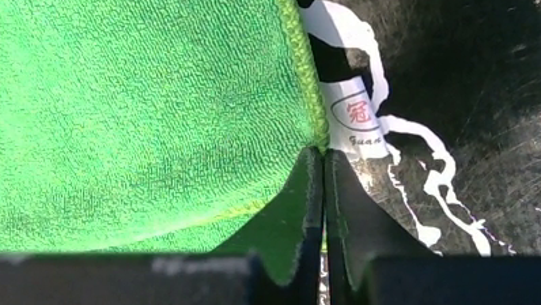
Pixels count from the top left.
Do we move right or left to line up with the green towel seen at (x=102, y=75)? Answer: Left.
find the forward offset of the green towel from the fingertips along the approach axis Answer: 1.2 inches.
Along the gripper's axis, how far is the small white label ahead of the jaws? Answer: 0.4 inches.
